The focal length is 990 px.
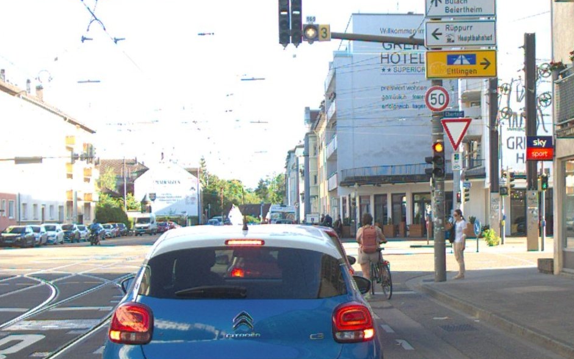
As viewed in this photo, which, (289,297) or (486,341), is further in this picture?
(486,341)

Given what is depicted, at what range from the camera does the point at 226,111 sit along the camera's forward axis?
39.3m

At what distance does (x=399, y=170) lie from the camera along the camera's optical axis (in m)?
74.0

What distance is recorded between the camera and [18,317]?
52.6 feet

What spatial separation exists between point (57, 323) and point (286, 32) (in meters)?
10.5

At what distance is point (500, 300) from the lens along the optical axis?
16.7 m

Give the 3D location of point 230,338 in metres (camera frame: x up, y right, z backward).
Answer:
(-0.85, -0.32, -5.56)

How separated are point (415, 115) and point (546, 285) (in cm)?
5553

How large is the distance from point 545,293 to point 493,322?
2.85 meters

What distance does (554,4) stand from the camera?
23.0 meters

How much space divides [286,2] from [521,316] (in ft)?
37.2

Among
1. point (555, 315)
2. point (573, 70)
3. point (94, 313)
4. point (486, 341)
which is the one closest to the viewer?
point (486, 341)

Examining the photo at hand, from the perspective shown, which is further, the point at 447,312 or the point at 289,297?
the point at 447,312

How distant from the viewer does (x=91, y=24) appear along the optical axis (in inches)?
827

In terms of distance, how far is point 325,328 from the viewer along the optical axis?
18.3ft

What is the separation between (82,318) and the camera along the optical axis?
50.7ft

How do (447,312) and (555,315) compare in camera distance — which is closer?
(555,315)

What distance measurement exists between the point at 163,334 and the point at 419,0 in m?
18.6

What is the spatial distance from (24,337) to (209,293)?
327 inches

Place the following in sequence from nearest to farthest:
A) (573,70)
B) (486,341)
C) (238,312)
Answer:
(238,312) < (486,341) < (573,70)

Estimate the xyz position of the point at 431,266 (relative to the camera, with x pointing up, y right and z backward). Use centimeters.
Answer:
(-255, 444, -3009)

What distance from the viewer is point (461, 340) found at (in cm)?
1261

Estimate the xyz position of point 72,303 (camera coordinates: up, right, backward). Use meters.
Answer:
(-2.18, -3.96, -18.48)
